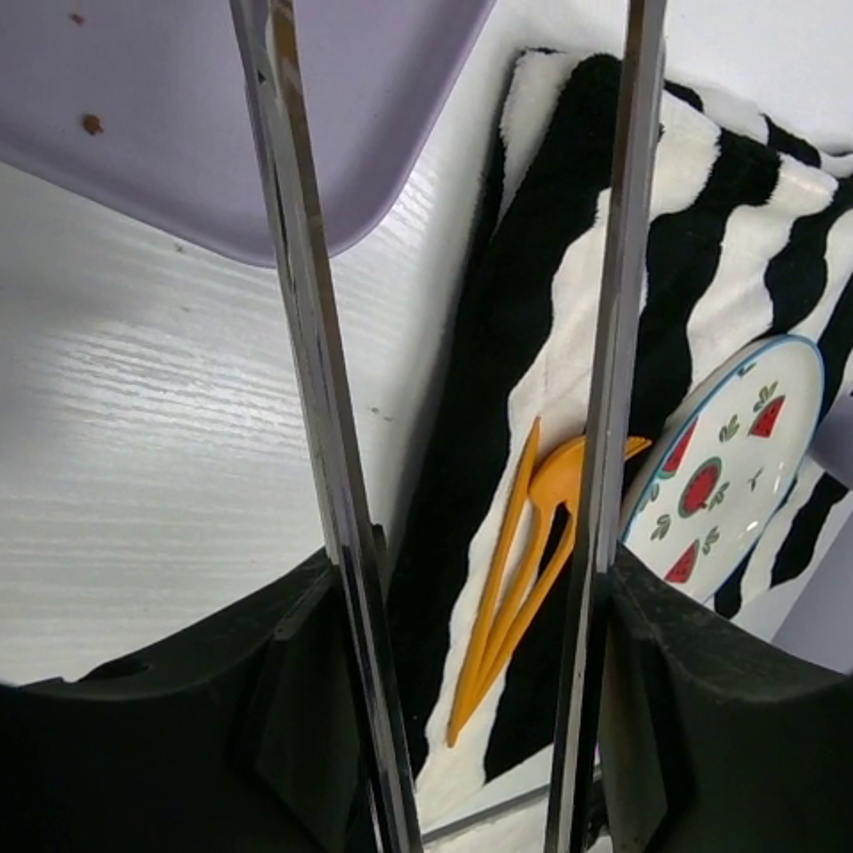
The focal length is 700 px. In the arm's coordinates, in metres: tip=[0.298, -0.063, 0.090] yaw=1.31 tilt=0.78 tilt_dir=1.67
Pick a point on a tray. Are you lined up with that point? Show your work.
Tray: pixel (29, 75)
Spot straight below the gripper: (292, 370)
Gap right in the picture ≈ -0.040 m
Gap up in the picture ≈ 0.080 m
Picture right, in the arm's axes = (cos(yaw), sin(yaw)) = (cos(1.31), sin(1.31)) = (0.258, 0.966)
Picture up, in the arm's axes = (-sin(yaw), cos(yaw)) = (-0.966, 0.258)
Move = gap right × picture right + gap up × picture up = -0.040 × (0.258, 0.966) + 0.080 × (-0.966, 0.258) = (-0.088, -0.018) m
New position = tip + move = (0.298, -0.063) + (-0.088, -0.018) = (0.210, -0.081) m
Length of the move = √((-0.088)² + (-0.018)²) = 0.090 m
Lined up (within 0.02 m)? 0.090 ≥ 0.02, so no
